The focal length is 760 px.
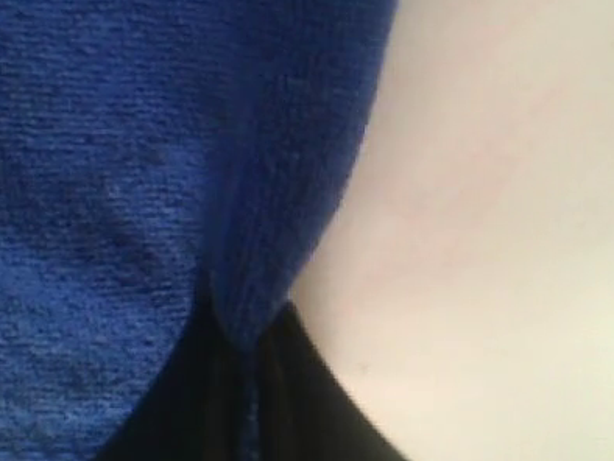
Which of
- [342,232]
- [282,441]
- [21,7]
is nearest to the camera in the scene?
[282,441]

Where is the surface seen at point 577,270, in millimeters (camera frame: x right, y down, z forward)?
(43, 6, 130)

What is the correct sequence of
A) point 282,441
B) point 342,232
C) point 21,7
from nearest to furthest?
point 282,441 → point 21,7 → point 342,232

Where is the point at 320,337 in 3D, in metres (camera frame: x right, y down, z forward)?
(0.002, 0.018, 0.131)

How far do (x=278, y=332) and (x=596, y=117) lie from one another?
0.060m

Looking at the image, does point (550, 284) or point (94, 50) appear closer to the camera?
point (94, 50)

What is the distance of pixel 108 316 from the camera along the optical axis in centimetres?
12.3

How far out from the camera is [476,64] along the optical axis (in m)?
0.119

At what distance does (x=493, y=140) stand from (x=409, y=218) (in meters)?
0.018

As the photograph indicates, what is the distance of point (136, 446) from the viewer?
7.8 centimetres

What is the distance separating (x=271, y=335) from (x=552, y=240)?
0.052 meters

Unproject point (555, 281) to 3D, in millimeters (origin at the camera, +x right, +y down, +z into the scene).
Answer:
(40, 8, 131)

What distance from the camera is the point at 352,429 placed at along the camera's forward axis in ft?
0.275

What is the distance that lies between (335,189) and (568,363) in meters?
0.050

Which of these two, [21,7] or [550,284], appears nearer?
[21,7]

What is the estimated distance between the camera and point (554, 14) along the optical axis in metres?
0.117

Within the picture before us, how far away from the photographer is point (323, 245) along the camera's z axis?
12.6 cm

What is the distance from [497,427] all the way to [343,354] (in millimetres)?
29

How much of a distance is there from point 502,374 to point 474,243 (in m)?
0.023

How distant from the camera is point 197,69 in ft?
0.366

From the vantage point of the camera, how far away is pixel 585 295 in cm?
13.2

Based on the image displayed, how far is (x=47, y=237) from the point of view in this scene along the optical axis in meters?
0.118
